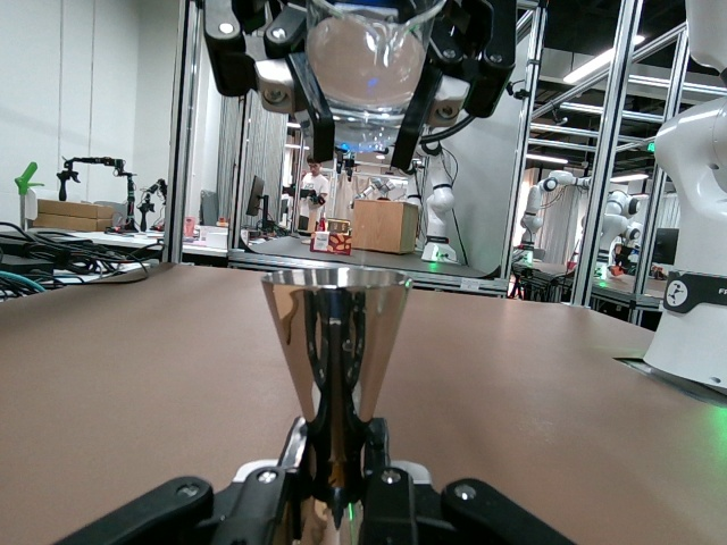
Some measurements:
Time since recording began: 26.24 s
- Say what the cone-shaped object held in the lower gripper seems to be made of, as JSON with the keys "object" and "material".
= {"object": "jigger", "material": "polished metal"}
- Camera-wise, pixel 677,124 or pixel 492,177, which is closer?
= pixel 677,124
- Depth of pixel 120,467 from the viewer? Measure in meters. A rough figure will do.
= 0.27
- Note to self: check how much farther the tumbler at pixel 369,57 is from the camera than the jigger at pixel 335,324. Measure in meters. A rough figure will do.
= 0.10
- Let me know the depth of pixel 353,130. Measure in meters. A rough figure will do.
= 0.24
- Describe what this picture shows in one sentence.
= A robot gripper holds a shiny metal jigger above a brown tabletop while another gripper above it holds a clear glass vessel, with white robot arms and metal frames in the background.
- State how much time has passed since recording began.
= 26.24 s have passed since recording began.
